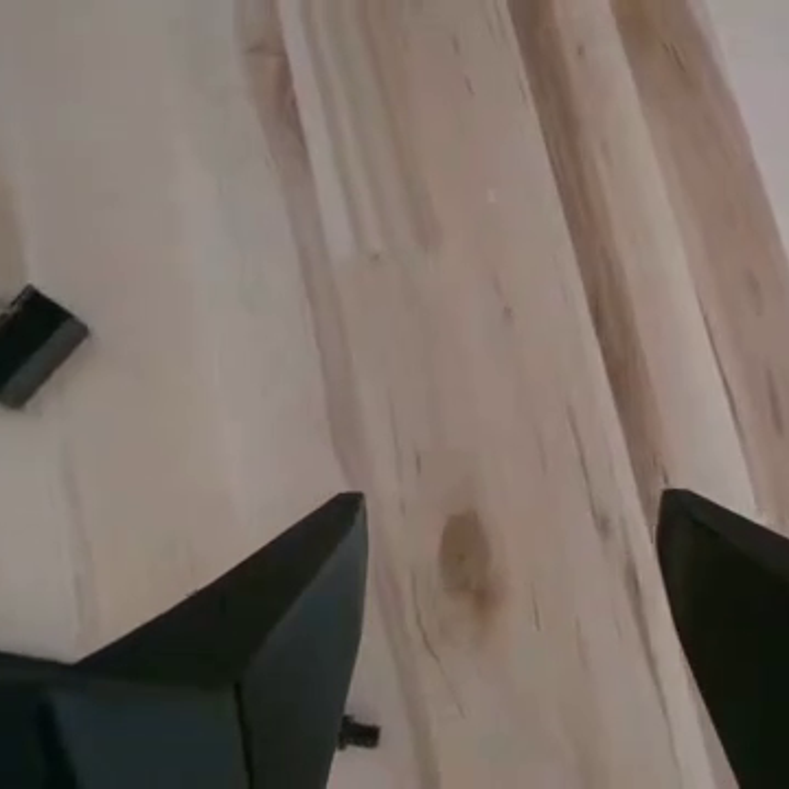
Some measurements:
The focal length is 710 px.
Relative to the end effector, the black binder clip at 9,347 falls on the left.
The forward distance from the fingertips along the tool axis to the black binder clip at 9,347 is 3.9 inches.
